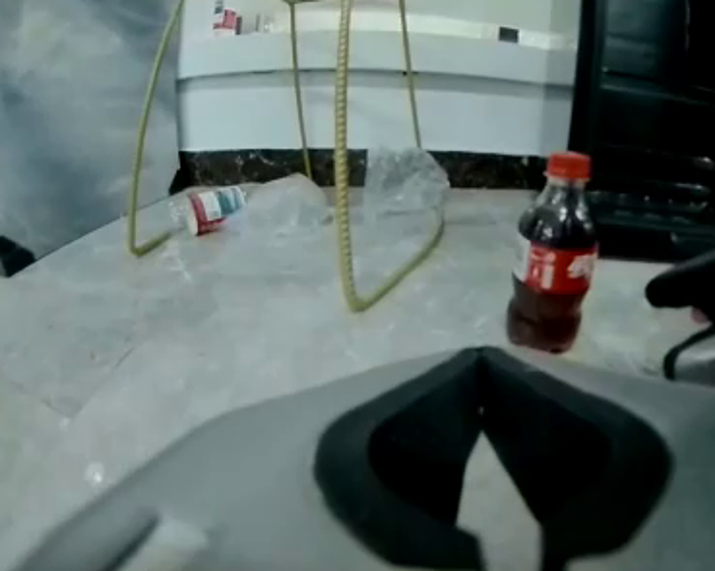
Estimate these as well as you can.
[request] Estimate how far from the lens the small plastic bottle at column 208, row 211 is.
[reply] 0.461 m
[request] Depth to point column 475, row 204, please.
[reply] 0.543 m
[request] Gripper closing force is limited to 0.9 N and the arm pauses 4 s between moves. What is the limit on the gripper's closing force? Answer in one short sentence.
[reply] The closing force is limited to 0.9 N.
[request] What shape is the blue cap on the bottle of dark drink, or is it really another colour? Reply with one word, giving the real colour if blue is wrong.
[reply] Red
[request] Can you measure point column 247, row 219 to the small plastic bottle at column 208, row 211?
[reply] 0.065 m
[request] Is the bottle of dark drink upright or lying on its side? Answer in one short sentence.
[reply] The bottle of dark drink is standing upright.
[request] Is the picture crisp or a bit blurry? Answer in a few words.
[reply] A bit blurry.
